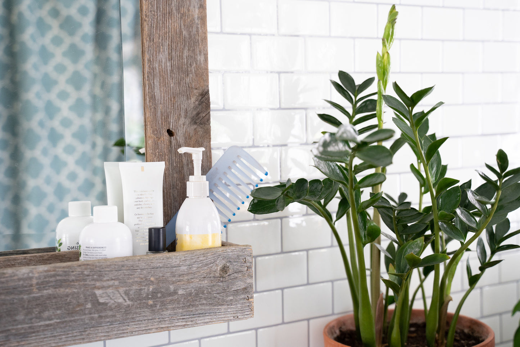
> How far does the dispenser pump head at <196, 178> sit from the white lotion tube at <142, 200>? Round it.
roughly 4 inches
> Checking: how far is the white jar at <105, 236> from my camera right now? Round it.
About 41 inches from the camera.
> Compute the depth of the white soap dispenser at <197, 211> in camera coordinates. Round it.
About 43 inches from the camera.
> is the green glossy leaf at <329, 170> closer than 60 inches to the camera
yes
